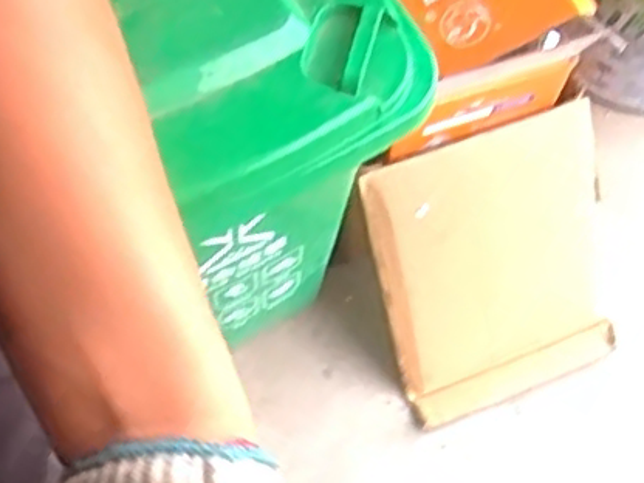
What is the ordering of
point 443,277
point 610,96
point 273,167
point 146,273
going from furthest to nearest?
point 610,96
point 443,277
point 273,167
point 146,273

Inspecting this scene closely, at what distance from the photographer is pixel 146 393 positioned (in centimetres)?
27.2

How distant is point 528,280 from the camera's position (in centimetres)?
92.1

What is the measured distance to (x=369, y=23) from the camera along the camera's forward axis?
595 millimetres

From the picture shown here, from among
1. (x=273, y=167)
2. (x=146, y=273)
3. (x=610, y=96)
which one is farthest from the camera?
(x=610, y=96)

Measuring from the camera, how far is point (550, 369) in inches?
37.40

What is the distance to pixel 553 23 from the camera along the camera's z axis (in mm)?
781

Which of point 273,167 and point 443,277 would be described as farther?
point 443,277

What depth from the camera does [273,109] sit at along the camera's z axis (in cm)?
57.2

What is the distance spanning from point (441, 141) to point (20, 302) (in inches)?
24.90

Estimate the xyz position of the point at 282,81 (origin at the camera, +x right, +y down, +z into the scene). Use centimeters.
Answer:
(-2.6, -10.4, 58.0)

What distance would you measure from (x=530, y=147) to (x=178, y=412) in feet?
2.280

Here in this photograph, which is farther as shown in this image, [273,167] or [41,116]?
[273,167]

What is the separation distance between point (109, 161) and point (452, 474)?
717 mm

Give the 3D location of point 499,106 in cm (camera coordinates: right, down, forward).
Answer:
(16.9, -12.9, 84.8)

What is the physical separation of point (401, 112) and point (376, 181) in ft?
0.819

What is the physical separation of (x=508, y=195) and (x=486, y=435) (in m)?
0.253

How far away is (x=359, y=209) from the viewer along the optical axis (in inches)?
34.47

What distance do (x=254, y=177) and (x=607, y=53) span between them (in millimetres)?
654

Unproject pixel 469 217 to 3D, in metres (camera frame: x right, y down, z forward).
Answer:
(0.148, -0.024, 0.892)

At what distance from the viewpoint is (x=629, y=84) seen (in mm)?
1079

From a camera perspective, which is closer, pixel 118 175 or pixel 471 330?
pixel 118 175

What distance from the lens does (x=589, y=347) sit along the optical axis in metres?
0.972
